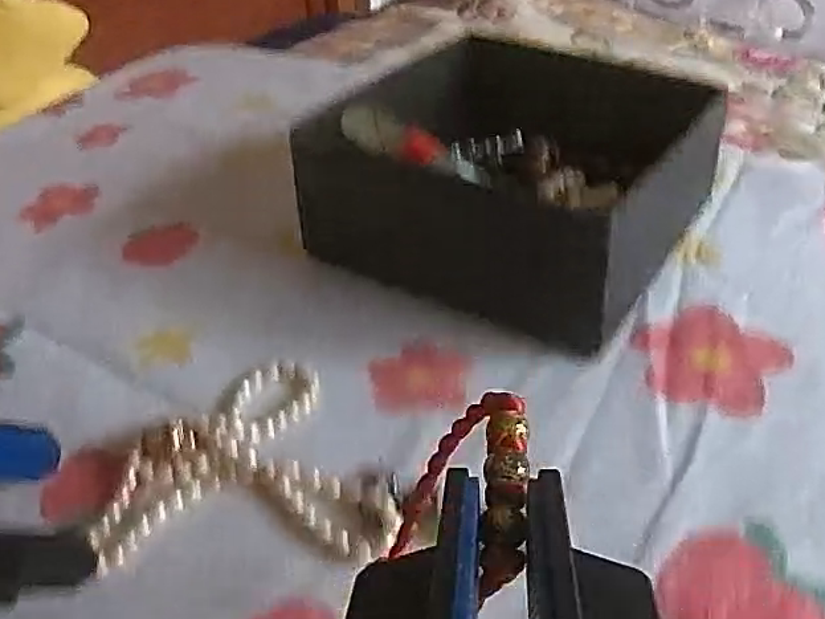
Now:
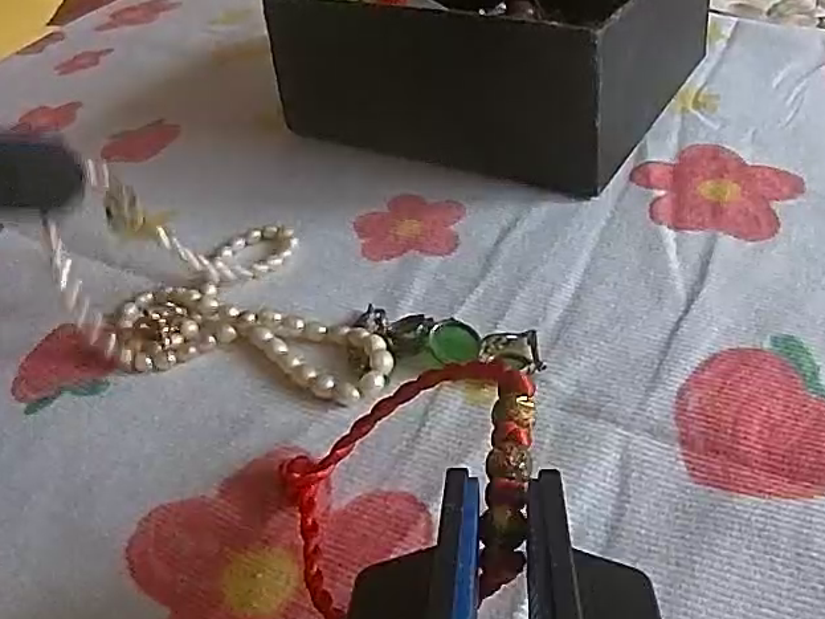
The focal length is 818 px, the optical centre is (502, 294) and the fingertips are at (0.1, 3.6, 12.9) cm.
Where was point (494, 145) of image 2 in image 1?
[506, 303]
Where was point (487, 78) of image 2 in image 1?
[505, 246]
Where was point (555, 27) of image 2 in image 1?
[573, 202]
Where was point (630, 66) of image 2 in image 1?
[639, 237]
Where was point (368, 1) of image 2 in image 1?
[393, 156]
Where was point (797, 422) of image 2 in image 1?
[762, 605]
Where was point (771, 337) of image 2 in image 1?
[746, 519]
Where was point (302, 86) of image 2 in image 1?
[323, 225]
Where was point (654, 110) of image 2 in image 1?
[657, 262]
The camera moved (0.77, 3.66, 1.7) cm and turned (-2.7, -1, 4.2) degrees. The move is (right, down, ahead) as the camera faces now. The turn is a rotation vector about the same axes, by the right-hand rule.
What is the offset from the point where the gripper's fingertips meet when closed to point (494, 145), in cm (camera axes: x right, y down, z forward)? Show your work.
Match in image 1: (506, 303)
Lens distortion: small
Corrected for the turn = (506, 303) rotated by (2.7, 1, -4.2) degrees = (520, 264)
Shift in y = 264 − 145 = 119 px
Pixels from centre = 264 − 294 = -30 px
Depth = (focal length × move down − pixels from centre × move ahead) / shift = (818 × 3.66 − (-30) × 1.7) / 119 = (2993.88 − (-51)) / 119 = 3044.88 / 119 = 25.6 cm
Right of the camera = (x − centre x) × depth / focal length = (494 − 502) × 25.6 / 818 = -0.3 cm
Down from the camera = (y − centre y) × depth / focal length = (145 − 294) × 25.6 / 818 = -4.7 cm
Offset = (right, down, depth) − fingertips = (-0.3, -4.7, 25.6) − (0.1, 3.6, 12.9) = (-0.4, -8.3, 12.7) cm
Would closing now pinch that exact spot? no
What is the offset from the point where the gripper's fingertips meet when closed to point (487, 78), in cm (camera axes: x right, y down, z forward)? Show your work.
Match in image 1: (505, 246)
Lens distortion: small
Corrected for the turn = (505, 246) rotated by (2.7, 1, -4.2) degrees = (514, 207)
Shift in y = 207 − 78 = 129 px
Pixels from centre = 207 − 294 = -87 px
Depth = (focal length × move down − pixels from centre × move ahead) / shift = (818 × 3.66 − (-87) × 1.7) / 129 = (2993.88 − (-147.9)) / 129 = 3141.78 / 129 = 24.4 cm
Right of the camera ≈ -0.4 cm
Down from the camera ≈ -6.6 cm
Offset = (right, down, depth) − fingertips = (-0.4, -6.6, 24.4) − (0.1, 3.6, 12.9) = (-0.5, -10.2, 11.5) cm
Would closing now pinch that exact spot? no
